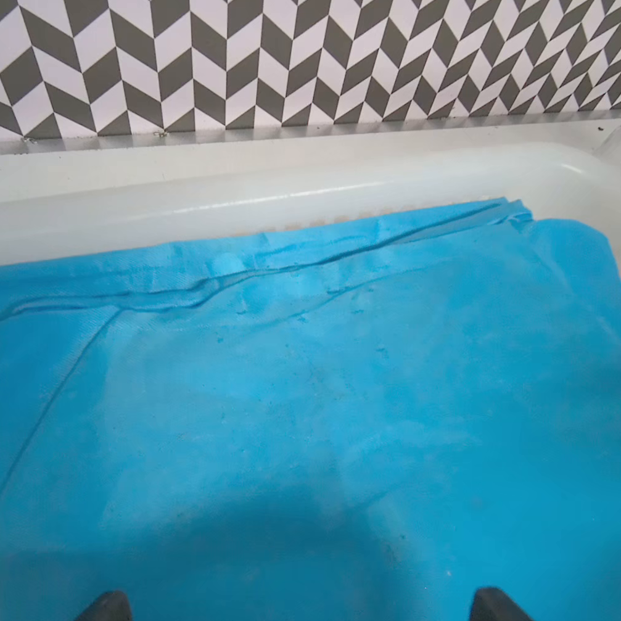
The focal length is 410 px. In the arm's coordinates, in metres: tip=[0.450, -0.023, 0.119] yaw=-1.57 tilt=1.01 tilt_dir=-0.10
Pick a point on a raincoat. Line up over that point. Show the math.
Raincoat: at (327, 417)
Spot straight below the gripper: (253, 591)
Offset right in the image ≈ 0.025 m
Offset up in the image ≈ 0.049 m
Image right, in the arm's axes = (cos(yaw), sin(yaw)) = (cos(-1.57), sin(-1.57)) = (0.001, -1.000)
Image up, in the arm's axes = (-sin(yaw), cos(yaw)) = (1.000, 0.001)
Move = offset right * image right + offset up * image up = 0.025 * (0.001, -1.000) + 0.049 * (1.000, 0.001) = (0.049, -0.025) m
Target = tip + move = (0.450, -0.023) + (0.049, -0.025) = (0.499, -0.048) m
Length of the move = sqrt(0.049^2 + (-0.025)^2) = 0.055 m
Already lined up (within 0.02 m)? 0.055 >= 0.02, so no
